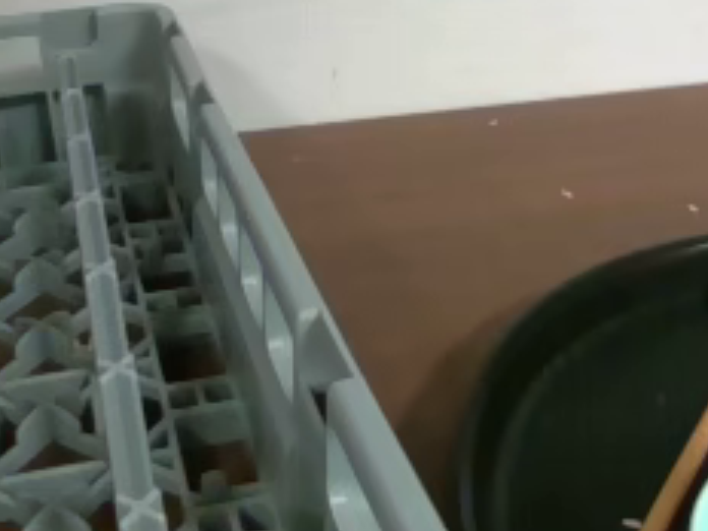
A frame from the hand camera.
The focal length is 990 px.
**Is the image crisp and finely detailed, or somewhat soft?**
The image is somewhat soft, with little fine detail.

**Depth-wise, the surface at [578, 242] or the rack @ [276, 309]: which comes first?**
The rack @ [276, 309].

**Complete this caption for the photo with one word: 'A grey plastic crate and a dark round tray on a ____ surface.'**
Brown

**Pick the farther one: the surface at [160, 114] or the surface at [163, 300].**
The surface at [160, 114].

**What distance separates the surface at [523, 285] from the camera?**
Roughly 476mm.

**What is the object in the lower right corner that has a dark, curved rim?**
It looks like a black round tray with a raised rim.

